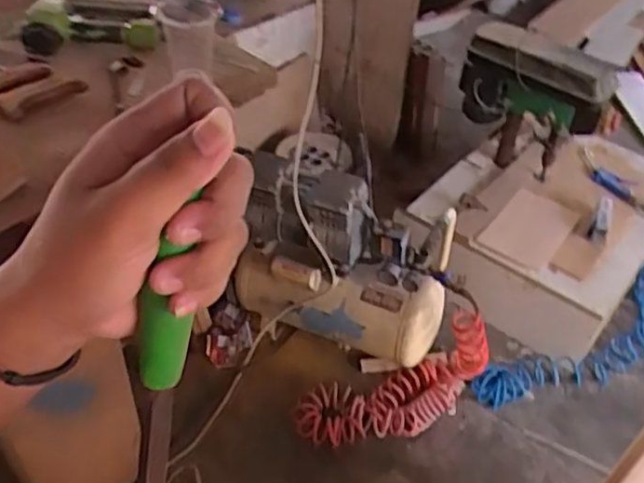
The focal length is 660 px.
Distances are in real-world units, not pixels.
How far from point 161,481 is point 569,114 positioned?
1.663 meters

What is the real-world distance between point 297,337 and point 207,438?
1.091 ft

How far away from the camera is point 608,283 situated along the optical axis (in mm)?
1648

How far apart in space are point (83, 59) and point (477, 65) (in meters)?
1.150

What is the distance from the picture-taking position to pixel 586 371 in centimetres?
170.9

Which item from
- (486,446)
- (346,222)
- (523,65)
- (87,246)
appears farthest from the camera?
(523,65)

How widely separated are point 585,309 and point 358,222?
641mm

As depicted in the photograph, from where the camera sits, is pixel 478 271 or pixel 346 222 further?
pixel 478 271

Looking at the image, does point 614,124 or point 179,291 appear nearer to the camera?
point 179,291

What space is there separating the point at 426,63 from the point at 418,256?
0.936 metres

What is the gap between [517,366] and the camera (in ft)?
5.450

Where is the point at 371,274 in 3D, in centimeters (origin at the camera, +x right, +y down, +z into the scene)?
(11.5, 7.5, 153.4)

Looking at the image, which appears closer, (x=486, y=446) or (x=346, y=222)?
(x=346, y=222)

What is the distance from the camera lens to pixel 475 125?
2065 mm

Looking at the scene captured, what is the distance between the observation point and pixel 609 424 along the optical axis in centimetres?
156.7

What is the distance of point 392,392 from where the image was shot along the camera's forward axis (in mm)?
1605

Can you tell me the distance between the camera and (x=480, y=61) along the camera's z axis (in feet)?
6.020

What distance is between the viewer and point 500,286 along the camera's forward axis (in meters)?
1.702

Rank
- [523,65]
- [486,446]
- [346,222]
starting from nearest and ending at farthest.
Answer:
[346,222] → [486,446] → [523,65]

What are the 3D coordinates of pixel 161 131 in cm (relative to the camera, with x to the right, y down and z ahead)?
(-6.4, -4.4, 26.5)

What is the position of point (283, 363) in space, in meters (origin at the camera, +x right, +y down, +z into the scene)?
(-0.097, 0.306, 1.664)

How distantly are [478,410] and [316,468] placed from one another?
0.437 meters

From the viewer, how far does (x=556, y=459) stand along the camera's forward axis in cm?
156.2
